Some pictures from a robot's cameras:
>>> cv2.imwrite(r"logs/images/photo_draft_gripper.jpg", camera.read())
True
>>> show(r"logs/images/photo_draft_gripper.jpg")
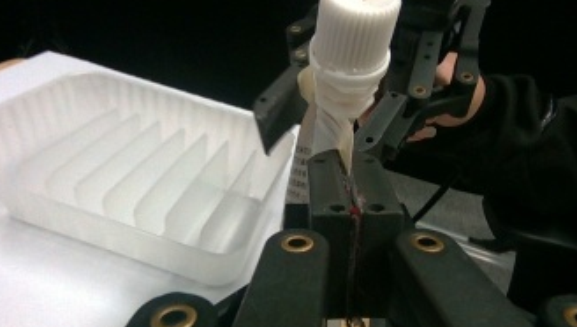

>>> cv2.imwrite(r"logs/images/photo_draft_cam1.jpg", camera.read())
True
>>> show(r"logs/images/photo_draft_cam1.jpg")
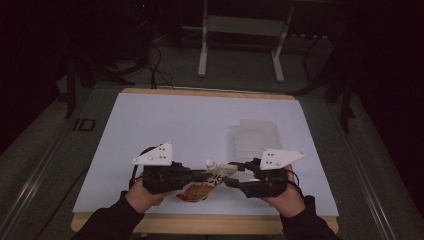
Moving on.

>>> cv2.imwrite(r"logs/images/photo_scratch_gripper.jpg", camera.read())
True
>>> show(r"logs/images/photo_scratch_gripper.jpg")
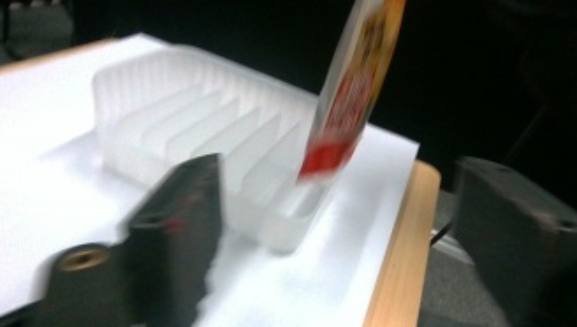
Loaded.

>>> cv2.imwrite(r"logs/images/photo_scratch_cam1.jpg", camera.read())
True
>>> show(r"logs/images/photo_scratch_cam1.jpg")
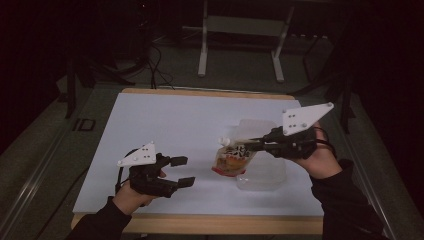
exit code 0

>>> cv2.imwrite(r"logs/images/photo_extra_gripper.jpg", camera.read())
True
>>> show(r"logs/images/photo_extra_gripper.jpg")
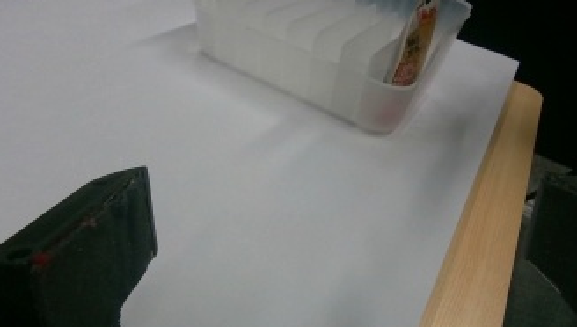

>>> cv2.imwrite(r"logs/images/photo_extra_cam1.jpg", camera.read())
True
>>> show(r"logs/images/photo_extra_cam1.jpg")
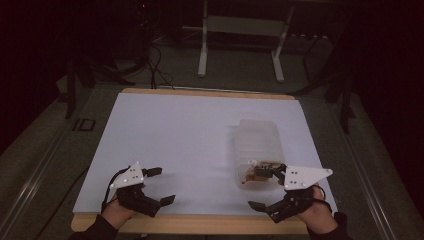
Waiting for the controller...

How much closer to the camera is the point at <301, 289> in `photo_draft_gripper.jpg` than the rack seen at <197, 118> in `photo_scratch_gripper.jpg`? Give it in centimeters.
32.5
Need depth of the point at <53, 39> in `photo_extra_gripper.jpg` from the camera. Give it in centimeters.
37.0
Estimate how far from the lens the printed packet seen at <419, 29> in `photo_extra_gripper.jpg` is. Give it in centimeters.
28.5
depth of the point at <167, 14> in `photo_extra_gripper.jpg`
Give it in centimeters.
45.0
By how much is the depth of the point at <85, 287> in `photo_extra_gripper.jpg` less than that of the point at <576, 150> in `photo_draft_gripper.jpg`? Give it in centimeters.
23.3
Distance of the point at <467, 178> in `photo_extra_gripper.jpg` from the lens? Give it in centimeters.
29.7
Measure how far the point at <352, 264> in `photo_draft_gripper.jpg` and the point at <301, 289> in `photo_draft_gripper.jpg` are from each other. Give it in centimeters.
2.2
